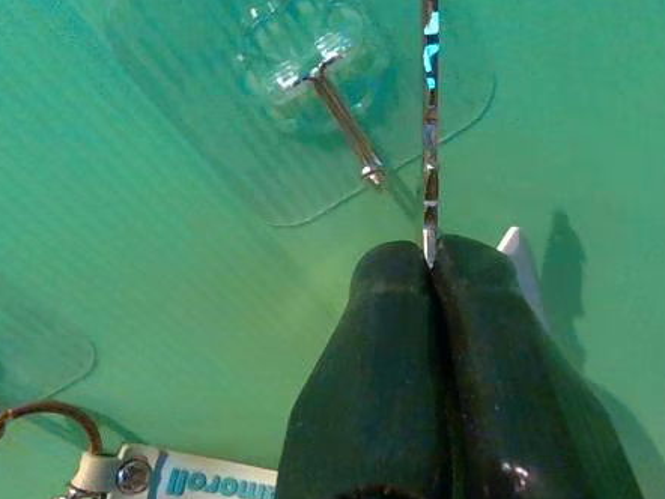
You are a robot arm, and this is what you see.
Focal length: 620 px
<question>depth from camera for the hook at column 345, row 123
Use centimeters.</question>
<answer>11.4cm</answer>
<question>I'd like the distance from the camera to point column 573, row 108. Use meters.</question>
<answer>0.117m</answer>
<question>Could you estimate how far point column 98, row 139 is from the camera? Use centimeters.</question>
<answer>11.0cm</answer>
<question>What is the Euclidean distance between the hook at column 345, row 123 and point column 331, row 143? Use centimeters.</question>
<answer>0.5cm</answer>
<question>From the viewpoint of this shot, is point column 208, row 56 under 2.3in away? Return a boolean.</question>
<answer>false</answer>
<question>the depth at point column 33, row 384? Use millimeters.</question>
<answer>140mm</answer>
